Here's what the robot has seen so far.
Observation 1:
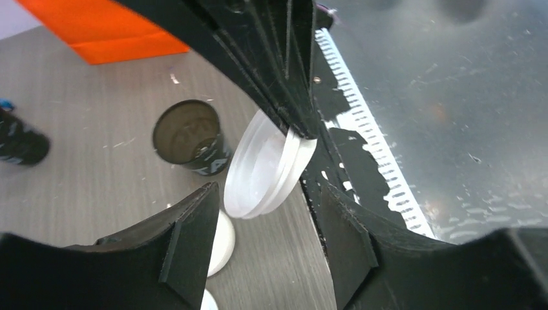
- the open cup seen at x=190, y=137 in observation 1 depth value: 41.1 cm
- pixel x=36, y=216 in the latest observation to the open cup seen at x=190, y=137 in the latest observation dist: 28.3 cm
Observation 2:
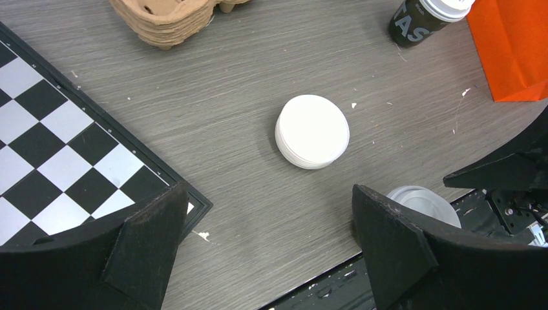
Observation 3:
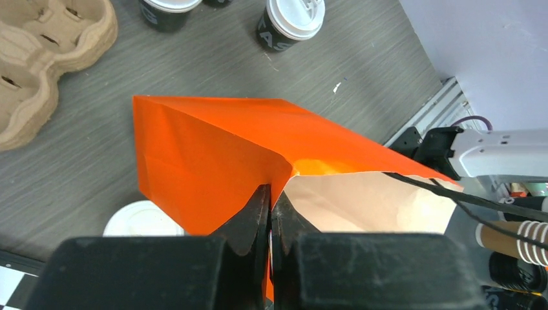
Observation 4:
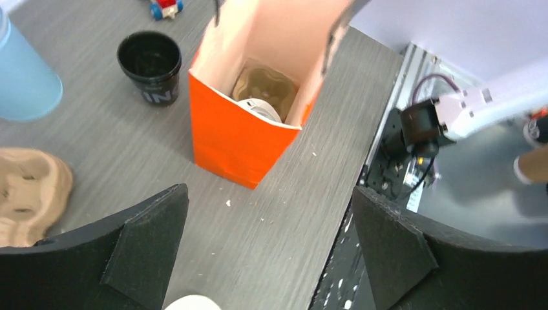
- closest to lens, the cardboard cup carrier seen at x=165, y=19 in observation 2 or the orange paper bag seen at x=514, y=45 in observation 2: the cardboard cup carrier
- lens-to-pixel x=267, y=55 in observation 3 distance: 48.2 cm
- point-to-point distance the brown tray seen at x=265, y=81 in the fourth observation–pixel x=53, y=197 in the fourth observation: 37.0 cm
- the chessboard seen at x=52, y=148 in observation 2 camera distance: 28.6 cm
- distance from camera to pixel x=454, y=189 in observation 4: 57.5 cm
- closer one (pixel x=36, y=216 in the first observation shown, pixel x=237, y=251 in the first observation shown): pixel x=237, y=251 in the first observation shown
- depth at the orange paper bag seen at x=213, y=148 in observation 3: 18.9 cm
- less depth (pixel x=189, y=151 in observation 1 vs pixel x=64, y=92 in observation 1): pixel x=189, y=151 in observation 1
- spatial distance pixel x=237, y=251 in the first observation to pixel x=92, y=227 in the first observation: 23.1 cm
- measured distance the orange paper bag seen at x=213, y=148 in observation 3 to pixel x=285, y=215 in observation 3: 10.4 cm
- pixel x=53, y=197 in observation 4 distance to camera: 35.0 cm
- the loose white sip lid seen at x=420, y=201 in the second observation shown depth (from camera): 28.8 cm
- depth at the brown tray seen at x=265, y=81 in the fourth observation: 52.3 cm
